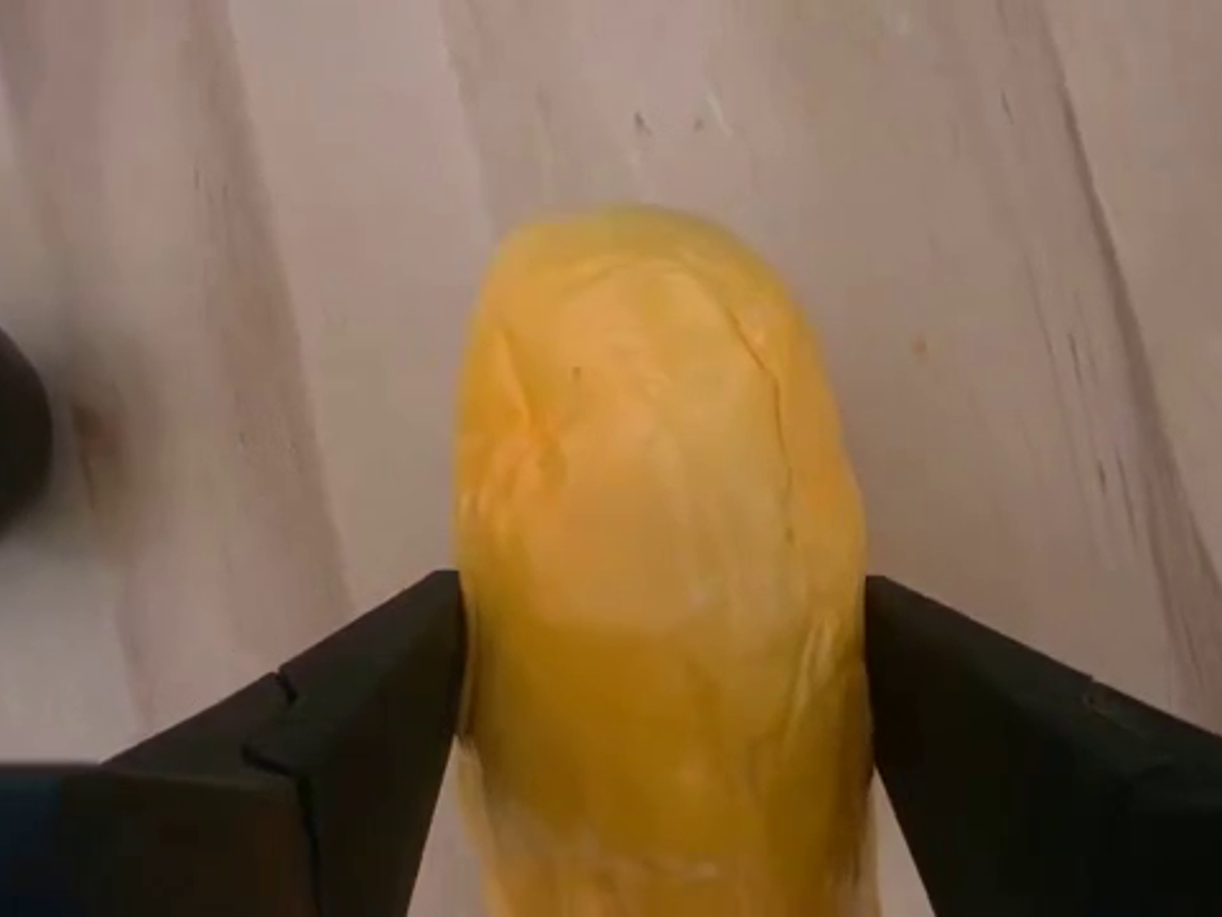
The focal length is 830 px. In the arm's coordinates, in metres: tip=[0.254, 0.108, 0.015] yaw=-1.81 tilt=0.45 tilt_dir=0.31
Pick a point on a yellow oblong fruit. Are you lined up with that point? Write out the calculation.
Yellow oblong fruit: at (665, 727)
Going straight down, the gripper lands at: (674, 605)
Gap right in the image ≈ 0.003 m
Gap up in the image ≈ -0.011 m
Image right, in the arm's axes = (cos(yaw), sin(yaw)) = (cos(-1.81), sin(-1.81)) = (-0.237, -0.972)
Image up, in the arm's axes = (-sin(yaw), cos(yaw)) = (0.972, -0.237)
Move = gap right * image right + gap up * image up = 0.003 * (-0.237, -0.972) + (-0.011) * (0.972, -0.237) = (-0.011, 0.000) m
Goal = tip + move = (0.254, 0.108) + (-0.011, 0.000) = (0.243, 0.108) m
Length of the move = sqrt((-0.011)^2 + 0.000^2) = 0.011 m
Lined up (within 0.02 m)? 0.011 < 0.02, so yes
